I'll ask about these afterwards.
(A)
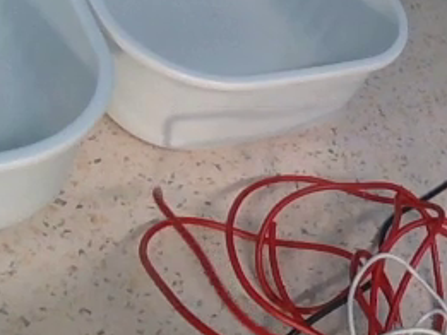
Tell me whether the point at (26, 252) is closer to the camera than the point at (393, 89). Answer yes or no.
Yes
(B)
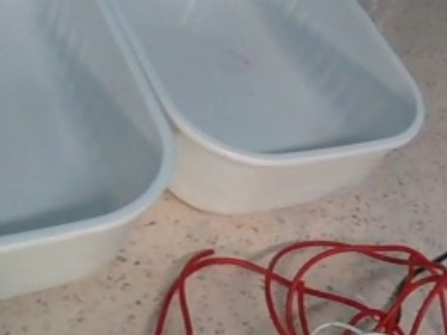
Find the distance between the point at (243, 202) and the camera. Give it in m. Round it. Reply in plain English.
The depth is 0.36 m.
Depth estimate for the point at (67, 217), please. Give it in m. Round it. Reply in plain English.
The depth is 0.34 m.
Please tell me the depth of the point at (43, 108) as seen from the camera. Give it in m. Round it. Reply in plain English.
Roughly 0.38 m from the viewpoint.
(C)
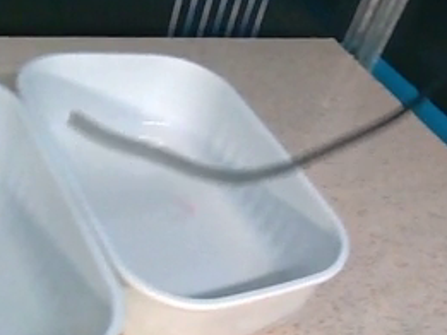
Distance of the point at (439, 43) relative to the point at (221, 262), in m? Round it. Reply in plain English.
Close to 0.47 m.
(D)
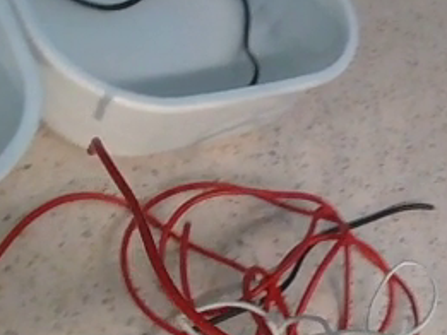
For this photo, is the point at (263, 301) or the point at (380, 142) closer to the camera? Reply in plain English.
The nearer one is the point at (263, 301).
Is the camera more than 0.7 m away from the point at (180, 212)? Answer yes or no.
No
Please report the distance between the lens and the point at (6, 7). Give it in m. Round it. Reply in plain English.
Estimated at 0.26 m.
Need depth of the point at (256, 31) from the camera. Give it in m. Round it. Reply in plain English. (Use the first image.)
I'd estimate 0.40 m.
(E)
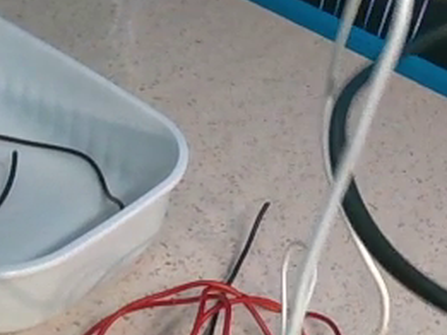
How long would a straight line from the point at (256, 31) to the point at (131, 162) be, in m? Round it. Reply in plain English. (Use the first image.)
I'd say 0.13 m.
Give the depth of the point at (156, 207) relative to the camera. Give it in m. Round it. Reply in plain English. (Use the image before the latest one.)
Estimated at 0.32 m.
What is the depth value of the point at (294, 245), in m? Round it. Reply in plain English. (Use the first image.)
The depth is 0.31 m.
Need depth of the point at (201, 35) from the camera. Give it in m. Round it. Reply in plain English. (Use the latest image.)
Looks like 0.64 m.
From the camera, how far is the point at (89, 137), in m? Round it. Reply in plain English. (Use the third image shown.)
Depth: 0.54 m.
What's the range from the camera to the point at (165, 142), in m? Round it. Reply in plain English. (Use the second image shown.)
It's 0.30 m away.
